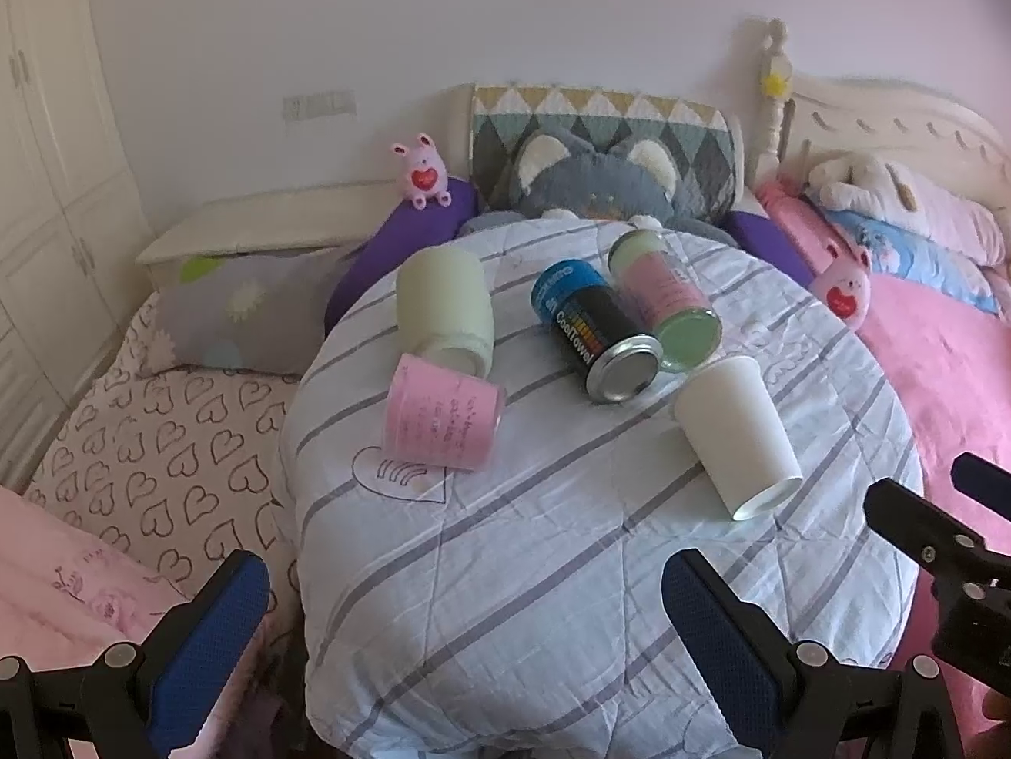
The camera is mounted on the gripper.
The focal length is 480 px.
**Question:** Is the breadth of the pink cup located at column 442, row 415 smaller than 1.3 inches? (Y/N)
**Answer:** N.

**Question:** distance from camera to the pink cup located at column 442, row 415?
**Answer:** Roughly 10.9 inches.

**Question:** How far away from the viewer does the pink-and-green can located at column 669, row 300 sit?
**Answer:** Roughly 13.1 inches.

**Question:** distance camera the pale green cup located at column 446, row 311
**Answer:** Roughly 13.1 inches.

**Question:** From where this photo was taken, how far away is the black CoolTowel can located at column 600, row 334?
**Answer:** Roughly 12.3 inches.

